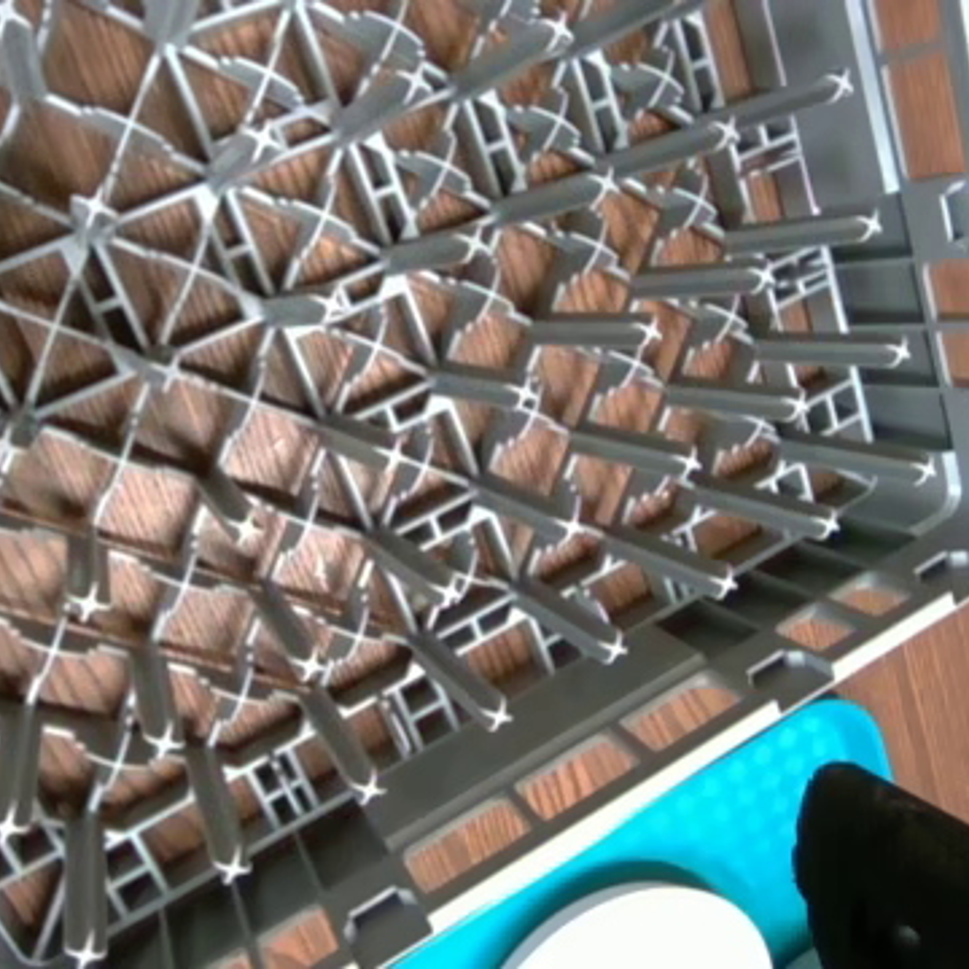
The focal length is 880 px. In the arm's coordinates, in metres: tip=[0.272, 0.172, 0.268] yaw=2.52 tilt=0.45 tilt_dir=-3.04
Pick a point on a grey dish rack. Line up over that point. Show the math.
Grey dish rack: pixel (876, 386)
Going straight down, the gripper lands at: (152, 465)
Offset right in the image ≈ 0.345 m
Offset up in the image ≈ 0.029 m
Image right, in the arm's axes = (cos(yaw), sin(yaw)) = (cos(2.52), sin(2.52)) = (-0.813, 0.582)
Image up, in the arm's axes = (-sin(yaw), cos(yaw)) = (-0.582, -0.813)
Move = offset right · image right + offset up · image up = 0.345 · (-0.813, 0.582) + 0.029 · (-0.582, -0.813) = (-0.297, 0.177) m
New position = tip + move = (0.272, 0.172) + (-0.297, 0.177) = (-0.025, 0.349) m
Distance to move = √((-0.297)² + 0.177²) = 0.346 m
Lined up to begin with (within 0.02 m)? 0.346 ≥ 0.02, so no
